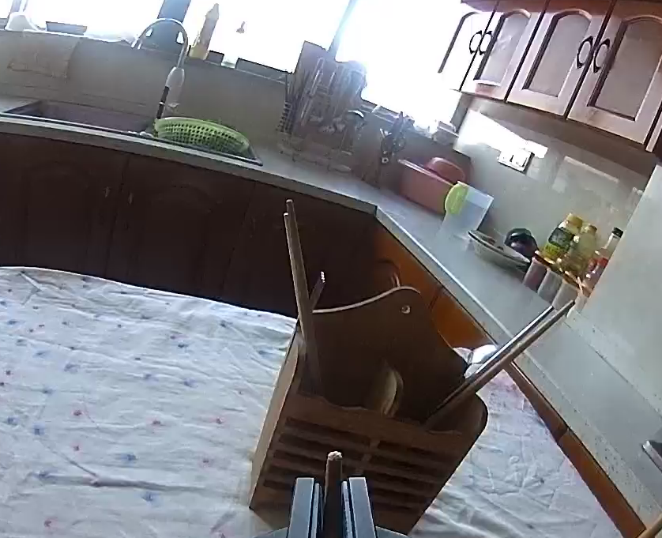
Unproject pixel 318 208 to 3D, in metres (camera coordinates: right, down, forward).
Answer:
(-0.036, -0.182, 1.489)

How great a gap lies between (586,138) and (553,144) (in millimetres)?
387

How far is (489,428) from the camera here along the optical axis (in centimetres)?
70.1

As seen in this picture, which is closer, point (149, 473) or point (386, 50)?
point (149, 473)

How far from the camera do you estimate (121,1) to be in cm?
167.1

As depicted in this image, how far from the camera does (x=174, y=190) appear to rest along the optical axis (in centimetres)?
145.0

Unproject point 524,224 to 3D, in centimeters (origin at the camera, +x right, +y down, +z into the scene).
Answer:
(75.7, -19.6, 184.3)

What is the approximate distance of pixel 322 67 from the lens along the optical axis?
6.178ft

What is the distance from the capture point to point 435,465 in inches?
15.93

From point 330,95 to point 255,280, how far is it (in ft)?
2.783

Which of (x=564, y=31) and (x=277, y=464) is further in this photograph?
(x=564, y=31)

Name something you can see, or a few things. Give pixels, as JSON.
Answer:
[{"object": "sink", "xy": [87, 114]}]

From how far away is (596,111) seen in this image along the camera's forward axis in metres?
1.223

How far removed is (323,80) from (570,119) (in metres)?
0.977

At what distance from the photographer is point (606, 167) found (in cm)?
148.9

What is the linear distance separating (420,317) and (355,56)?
1773mm

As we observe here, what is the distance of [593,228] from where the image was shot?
4.879 ft

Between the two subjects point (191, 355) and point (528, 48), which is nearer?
point (191, 355)
